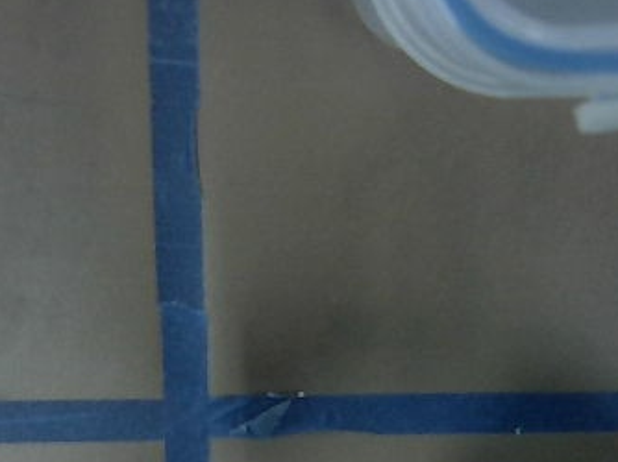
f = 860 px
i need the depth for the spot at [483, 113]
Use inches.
7.3 inches

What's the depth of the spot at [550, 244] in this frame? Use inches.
7.5 inches

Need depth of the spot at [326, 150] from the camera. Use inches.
7.2 inches

